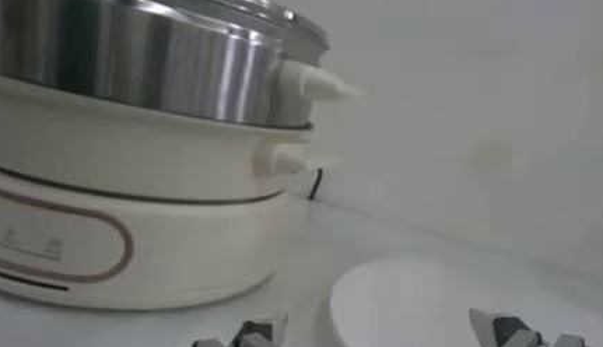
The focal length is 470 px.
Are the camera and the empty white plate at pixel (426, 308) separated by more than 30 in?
No
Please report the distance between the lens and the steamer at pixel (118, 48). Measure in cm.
~29.3 cm
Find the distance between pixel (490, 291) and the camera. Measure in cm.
~46.3 cm
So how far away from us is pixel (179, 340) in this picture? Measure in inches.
~12.7 in
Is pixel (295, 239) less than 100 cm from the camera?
Yes
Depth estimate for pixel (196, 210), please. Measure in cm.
~33.3 cm
